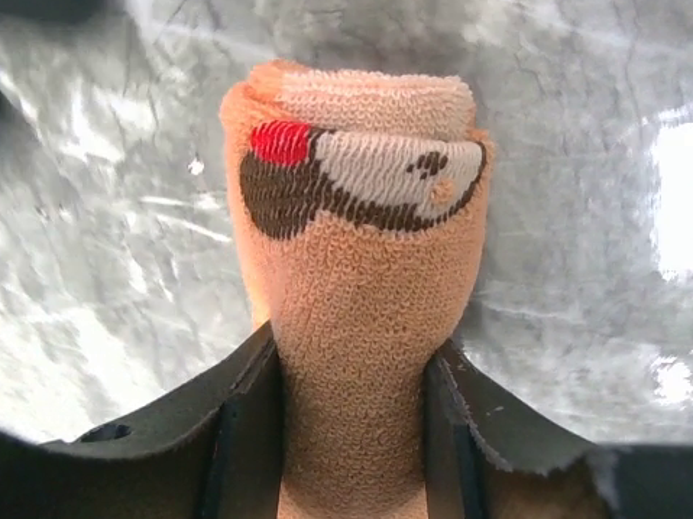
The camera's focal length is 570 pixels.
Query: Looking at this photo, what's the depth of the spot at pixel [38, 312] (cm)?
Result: Around 20.0 cm
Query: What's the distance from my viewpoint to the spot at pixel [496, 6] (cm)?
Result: Around 13.2 cm
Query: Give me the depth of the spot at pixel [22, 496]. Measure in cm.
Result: Around 4.2 cm
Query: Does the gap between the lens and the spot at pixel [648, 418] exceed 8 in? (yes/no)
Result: No
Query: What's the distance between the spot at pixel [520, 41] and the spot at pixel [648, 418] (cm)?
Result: Around 10.7 cm
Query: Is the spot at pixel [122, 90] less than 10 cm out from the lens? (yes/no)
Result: No
